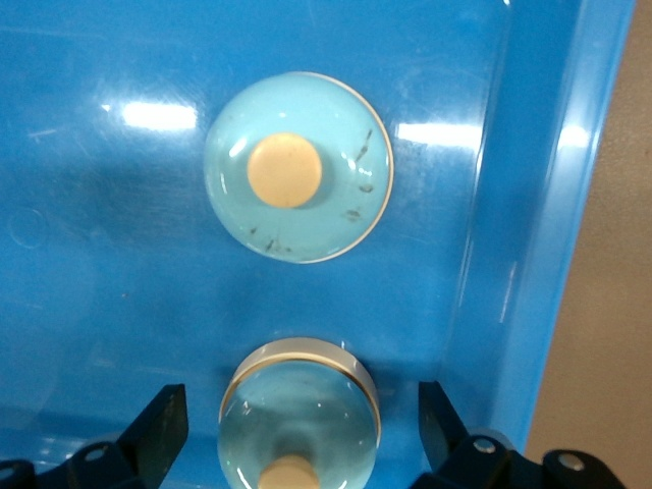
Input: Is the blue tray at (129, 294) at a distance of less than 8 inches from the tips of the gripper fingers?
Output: Yes
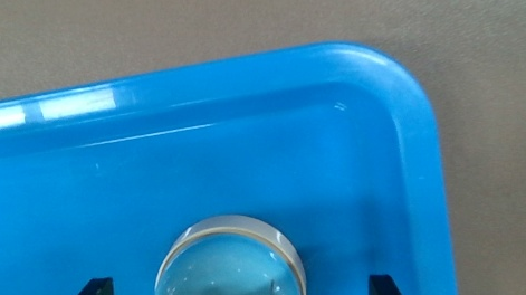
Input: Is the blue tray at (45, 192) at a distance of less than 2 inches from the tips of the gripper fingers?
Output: No
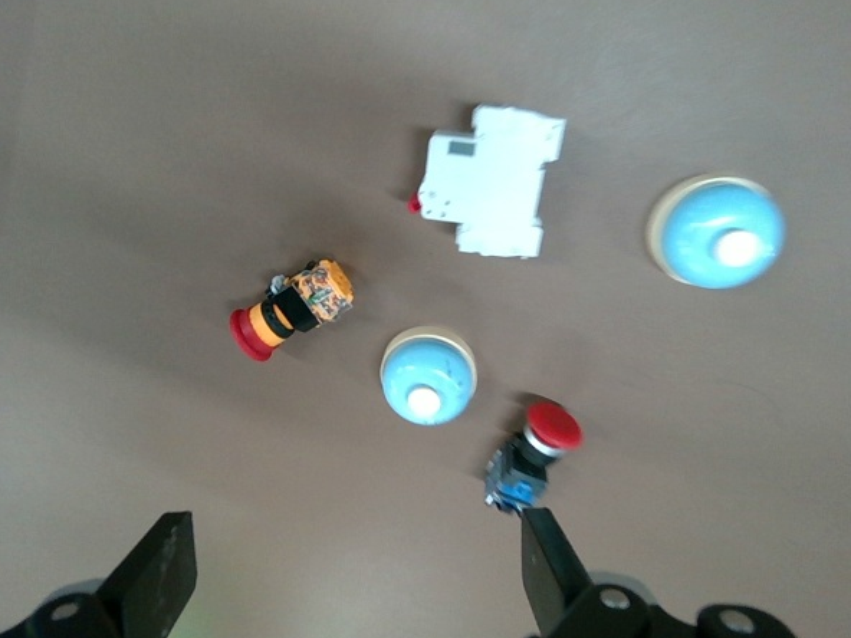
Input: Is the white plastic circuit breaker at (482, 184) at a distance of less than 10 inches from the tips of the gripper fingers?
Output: Yes
